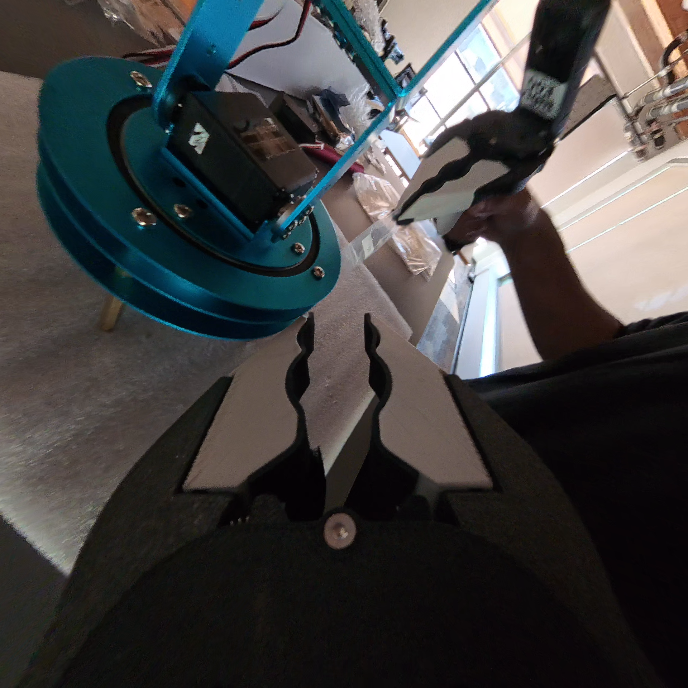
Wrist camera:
Please compare the surface at [474, 153] and the surface at [674, 219] and say which is nearer to the camera. Answer in JSON.
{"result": "surface at [474, 153]"}
From where the camera is, is the surface at [674, 126] the more distant one compared to the surface at [193, 335]? Answer in JSON.
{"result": true}
What's the camera's distance to the surface at [98, 265] (centimetres)? Answer in JSON.
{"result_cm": 9.9}
From where this photo was taken, how far away is the surface at [40, 41] (centimetres)? Answer in JSON.
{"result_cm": 17.6}
Taking depth into account, what's the distance between the surface at [674, 219] and the surface at [674, 126] (centimetres)? Answer in JSON.
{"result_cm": 271.3}
